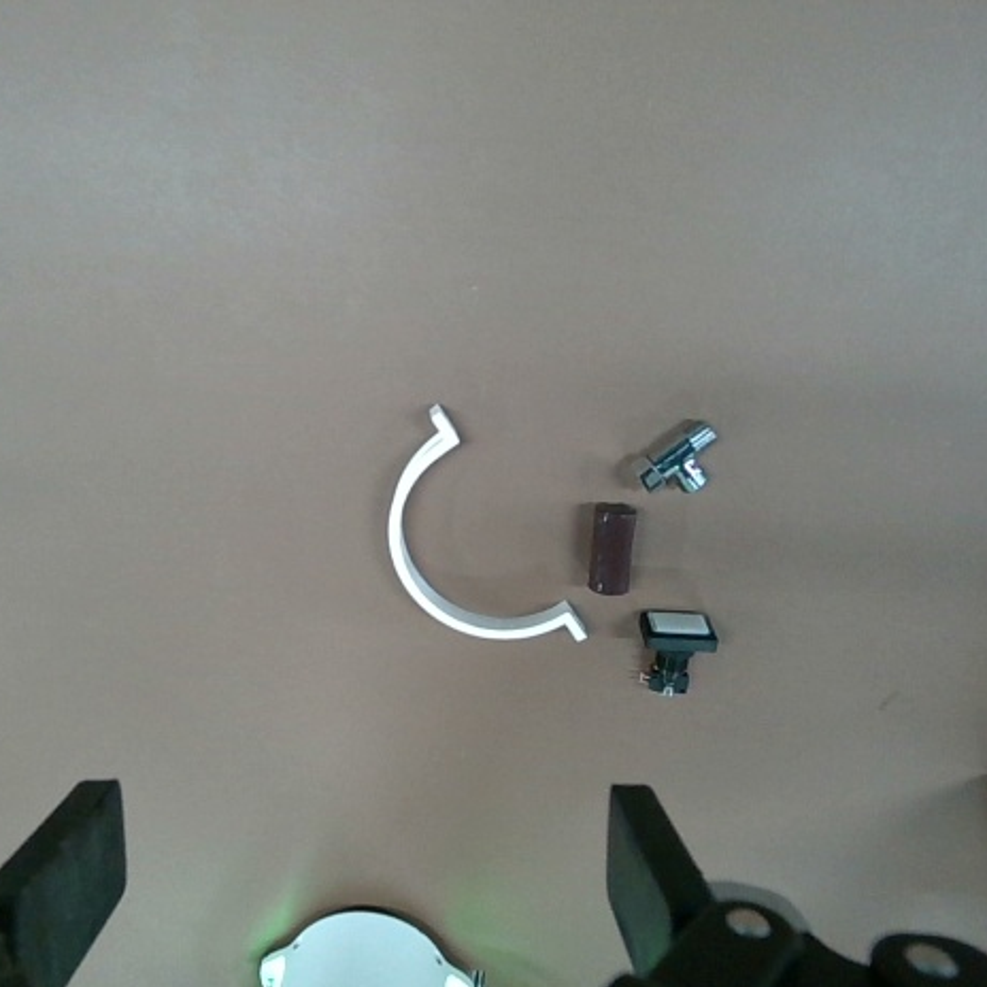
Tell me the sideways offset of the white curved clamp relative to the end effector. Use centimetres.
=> Measured sideways from the fingers, the position of the white curved clamp is 5.5cm right.
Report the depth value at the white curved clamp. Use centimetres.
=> The white curved clamp appears at a camera distance of 60.5cm.
